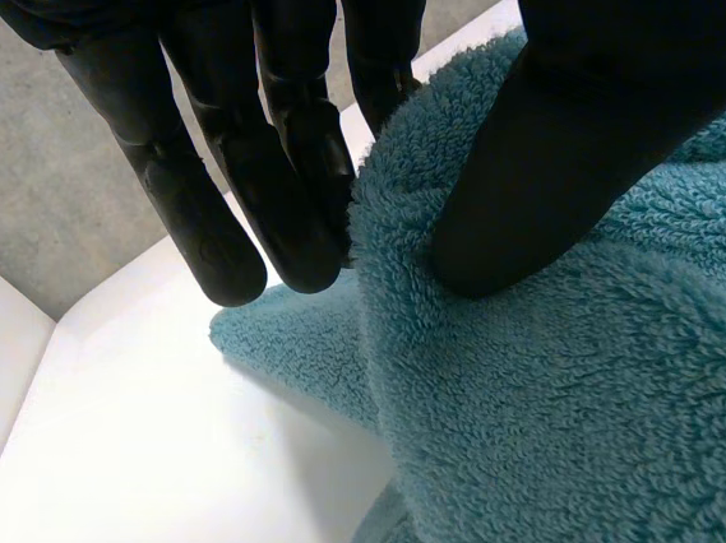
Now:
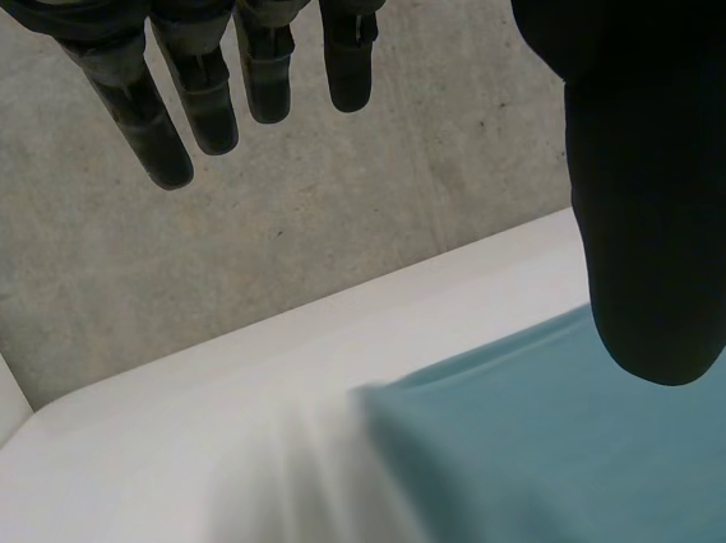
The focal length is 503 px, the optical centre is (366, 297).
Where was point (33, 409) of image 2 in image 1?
[55, 320]
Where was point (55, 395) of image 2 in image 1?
[70, 302]
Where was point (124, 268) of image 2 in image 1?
[87, 154]
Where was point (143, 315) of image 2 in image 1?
[127, 200]
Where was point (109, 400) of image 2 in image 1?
[125, 292]
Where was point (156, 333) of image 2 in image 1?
[146, 216]
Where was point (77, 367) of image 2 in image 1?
[80, 270]
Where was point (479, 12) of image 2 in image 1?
out of view
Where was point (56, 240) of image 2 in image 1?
[2, 139]
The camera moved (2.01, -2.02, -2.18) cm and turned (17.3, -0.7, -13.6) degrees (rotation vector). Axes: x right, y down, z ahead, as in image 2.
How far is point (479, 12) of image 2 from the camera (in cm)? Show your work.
Same point in image 1: out of view, so can't triangulate
Estimated depth ~ 65.3 cm
